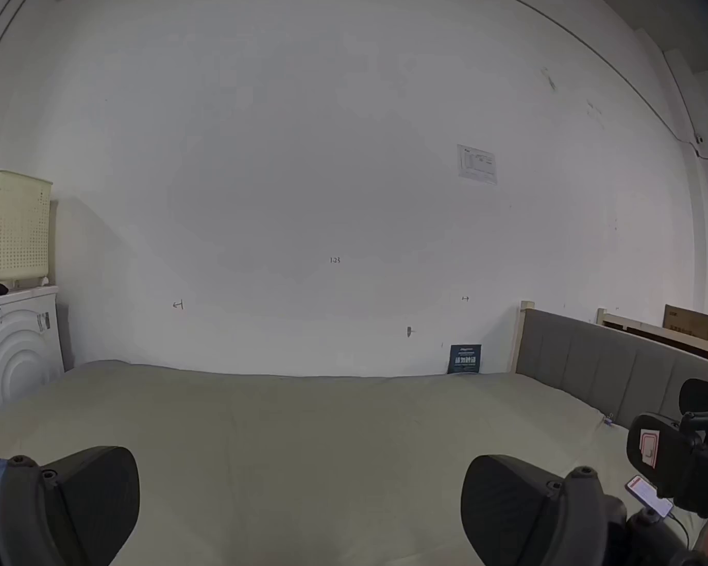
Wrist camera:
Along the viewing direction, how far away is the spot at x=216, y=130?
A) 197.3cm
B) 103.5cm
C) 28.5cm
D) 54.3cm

B)

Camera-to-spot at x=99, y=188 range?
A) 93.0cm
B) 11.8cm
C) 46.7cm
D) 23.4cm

A)

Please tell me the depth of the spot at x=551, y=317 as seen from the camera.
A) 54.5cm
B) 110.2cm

B)

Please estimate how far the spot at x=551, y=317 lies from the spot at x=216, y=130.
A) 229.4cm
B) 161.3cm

B)

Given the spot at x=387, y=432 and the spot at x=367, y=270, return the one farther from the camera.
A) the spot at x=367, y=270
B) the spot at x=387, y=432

A)

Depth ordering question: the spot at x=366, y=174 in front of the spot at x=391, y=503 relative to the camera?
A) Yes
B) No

B)

